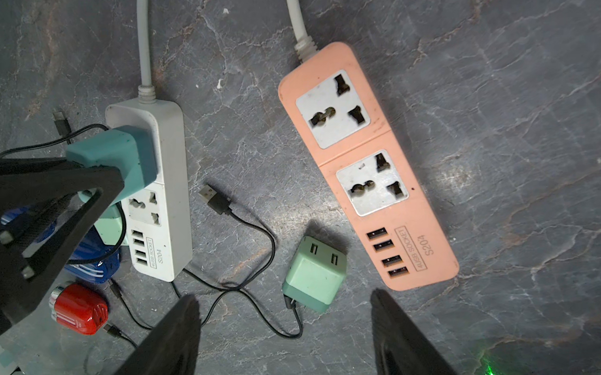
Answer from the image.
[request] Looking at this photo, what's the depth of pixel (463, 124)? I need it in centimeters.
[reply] Around 17.4 cm.
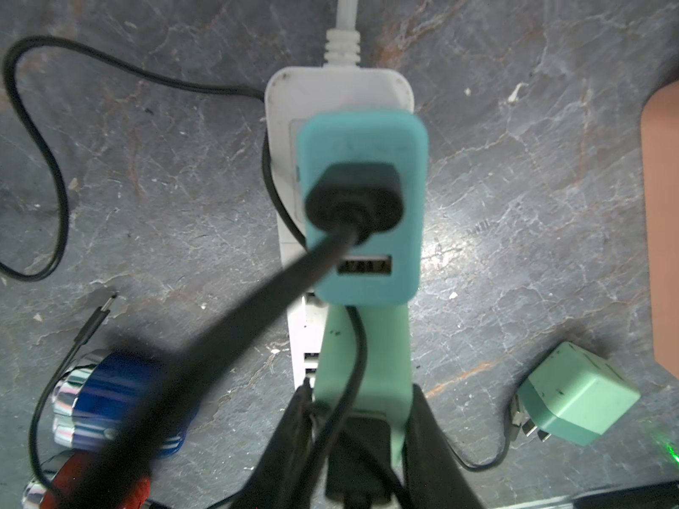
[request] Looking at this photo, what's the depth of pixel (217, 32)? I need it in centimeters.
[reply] Around 10.9 cm.
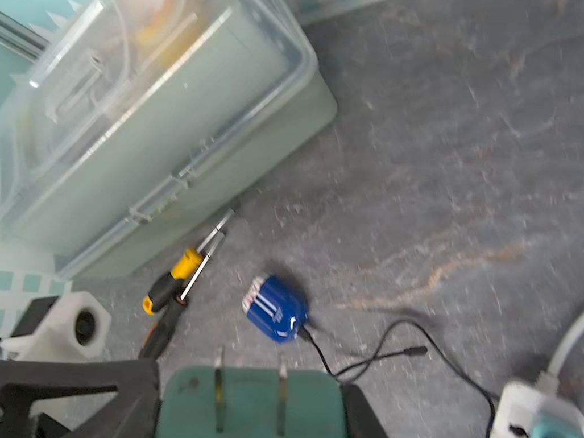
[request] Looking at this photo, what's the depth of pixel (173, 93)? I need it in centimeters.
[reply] Around 34.1 cm.
